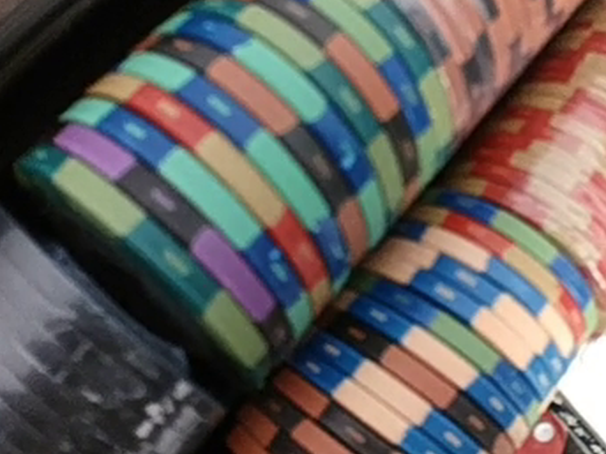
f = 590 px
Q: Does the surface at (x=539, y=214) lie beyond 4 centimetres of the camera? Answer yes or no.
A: Yes
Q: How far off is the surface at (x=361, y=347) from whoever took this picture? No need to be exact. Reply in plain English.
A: From the lens, the surface at (x=361, y=347) is about 7 centimetres away.
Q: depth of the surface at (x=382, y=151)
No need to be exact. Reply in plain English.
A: In this image, the depth of the surface at (x=382, y=151) is roughly 6 centimetres.
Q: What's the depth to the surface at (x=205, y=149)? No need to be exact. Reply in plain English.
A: Along the camera's viewing axis, the surface at (x=205, y=149) is 6 centimetres out.
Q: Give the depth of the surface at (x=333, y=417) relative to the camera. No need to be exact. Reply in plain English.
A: As far as I can tell, the surface at (x=333, y=417) is 7 centimetres from the camera.
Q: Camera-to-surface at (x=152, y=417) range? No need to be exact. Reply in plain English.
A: As far as I can tell, the surface at (x=152, y=417) is 6 centimetres from the camera.
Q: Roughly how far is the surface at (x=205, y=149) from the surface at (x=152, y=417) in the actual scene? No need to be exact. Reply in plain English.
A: The real-world distance between the surface at (x=205, y=149) and the surface at (x=152, y=417) is approximately 3 centimetres.
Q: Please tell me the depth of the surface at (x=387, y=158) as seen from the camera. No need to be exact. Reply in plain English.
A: The surface at (x=387, y=158) lies at roughly 6 centimetres from the camera.
